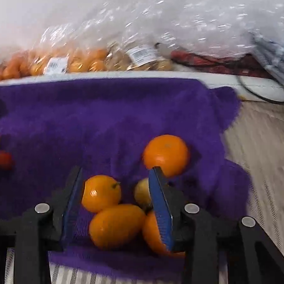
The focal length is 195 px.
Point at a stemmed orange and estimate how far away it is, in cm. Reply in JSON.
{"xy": [101, 193], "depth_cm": 14.0}
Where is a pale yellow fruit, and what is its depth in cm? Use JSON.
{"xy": [142, 193], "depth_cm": 14.2}
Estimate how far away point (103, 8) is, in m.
0.336
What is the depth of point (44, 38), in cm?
36.8
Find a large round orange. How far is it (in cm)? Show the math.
Location: (165, 155)
Edges: (146, 145), (188, 163)
Size in the image = √((188 - 146)² + (163 - 145)²) = 46 px
True size ≈ 4.0 cm
Distance = focal length × true size / size in the image = 195 × 4.0 / 46 = 17.0 cm
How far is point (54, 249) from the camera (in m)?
0.064
